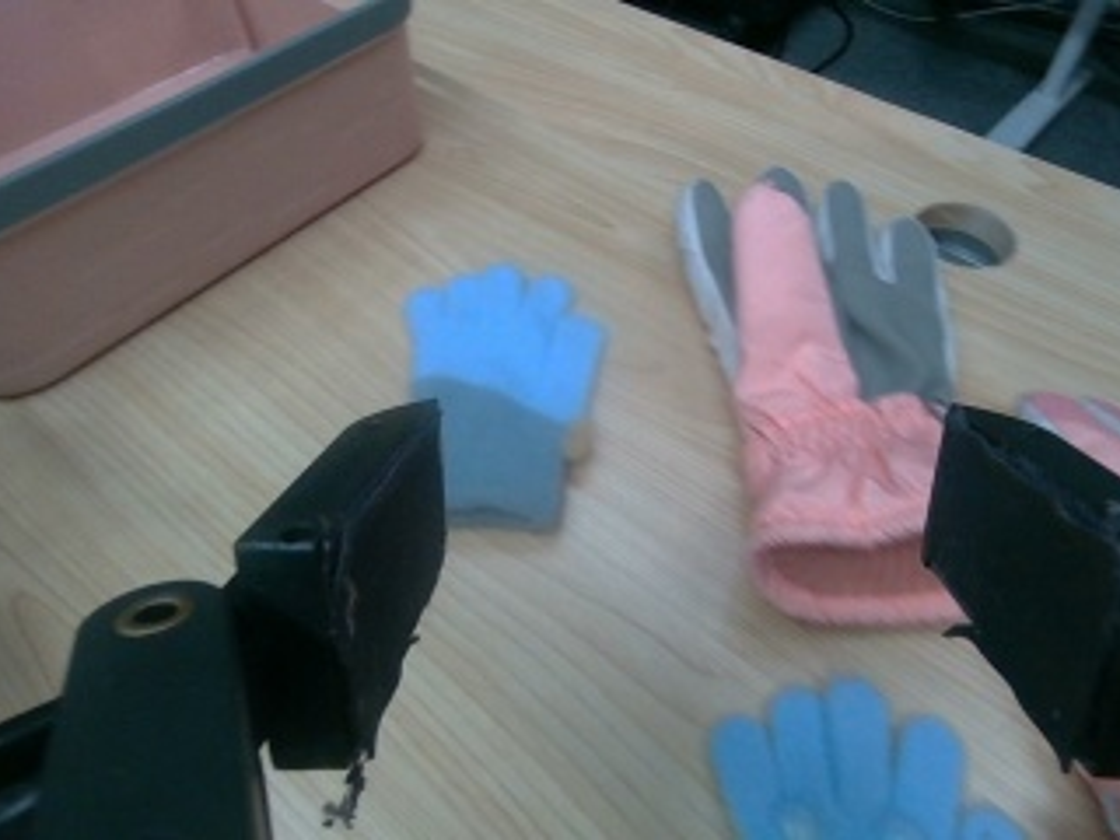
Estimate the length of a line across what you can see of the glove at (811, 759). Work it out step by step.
Physical size ~ 7.4 cm
Opposite edges: (712, 759), (960, 759)
Size in pixels = 960 - 712 = 248 px
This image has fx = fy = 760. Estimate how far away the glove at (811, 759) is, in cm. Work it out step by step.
Distance = focal length * physical size / size in pixels = 760 * 7.4 / 248 = 22.7 cm
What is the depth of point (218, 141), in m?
0.313
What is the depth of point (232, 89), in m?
0.303
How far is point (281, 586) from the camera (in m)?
0.066
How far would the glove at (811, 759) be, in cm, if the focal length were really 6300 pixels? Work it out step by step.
Distance = focal length * physical size / size in pixels = 6300 * 7.4 / 248 = 188.0 cm
